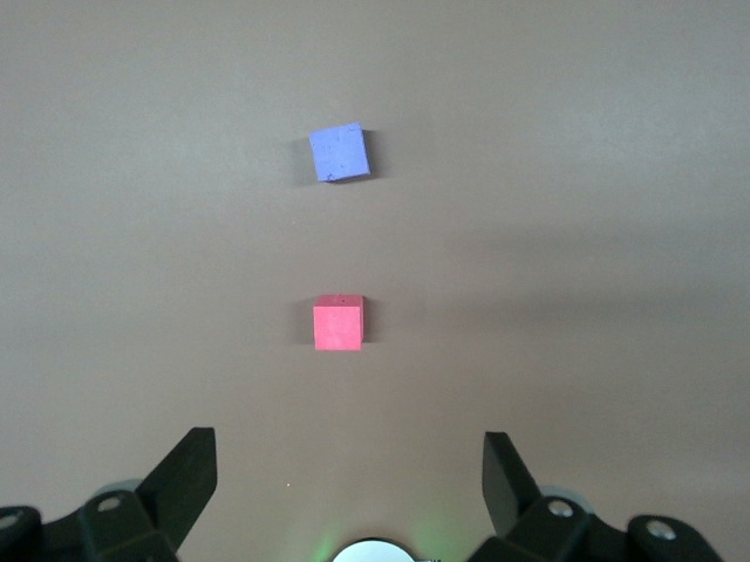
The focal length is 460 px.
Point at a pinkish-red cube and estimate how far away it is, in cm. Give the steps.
Location: (338, 323)
Opposite edges: (313, 322), (363, 322)
Size in pixels = 363 - 313 = 50 px
True size ≈ 6.5 cm
Depth = focal length · true size / size in pixels = 460 · 6.5 / 50 = 59.8 cm
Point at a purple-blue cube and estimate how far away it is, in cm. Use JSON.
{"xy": [339, 153], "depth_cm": 53.8}
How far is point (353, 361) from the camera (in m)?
0.66
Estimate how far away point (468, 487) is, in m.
0.69
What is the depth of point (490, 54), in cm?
56.5
